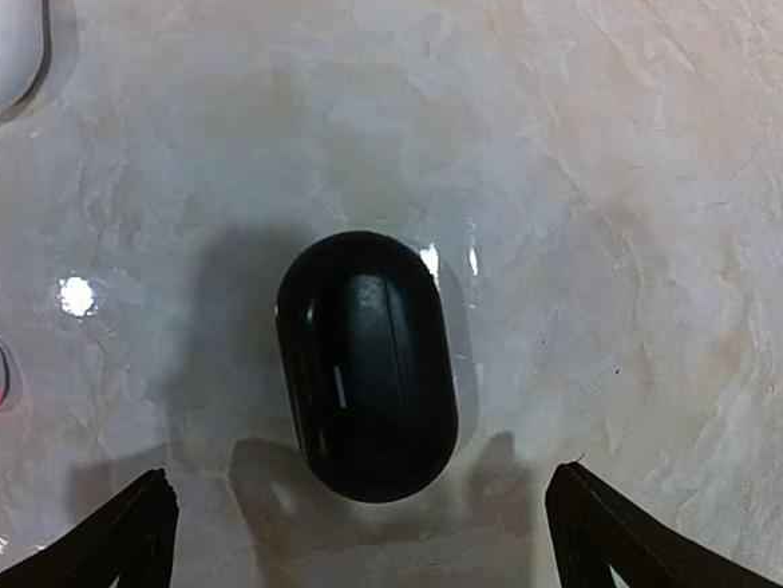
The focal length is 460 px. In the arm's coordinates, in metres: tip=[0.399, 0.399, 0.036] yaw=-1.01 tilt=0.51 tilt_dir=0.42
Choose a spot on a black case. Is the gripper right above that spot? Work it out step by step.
Black case: pixel (368, 362)
Going straight down, the gripper lands at: (360, 492)
Error right in the picture ~ 0.002 m
Error up in the picture ~ 0.032 m
Picture right, in the arm's axes = (cos(yaw), sin(yaw)) = (cos(-1.01), sin(-1.01)) = (0.532, -0.847)
Picture up, in the arm's axes = (-sin(yaw), cos(yaw)) = (0.847, 0.532)
Move = error right * picture right + error up * picture up = 0.002 * (0.532, -0.847) + 0.032 * (0.847, 0.532) = (0.028, 0.015) m
New position = tip + move = (0.399, 0.399) + (0.028, 0.015) = (0.427, 0.414) m
Length of the move = sqrt(0.028**2 + 0.015**2) = 0.032 m
Lined up (within 0.02 m)? 0.032 >= 0.02, so no
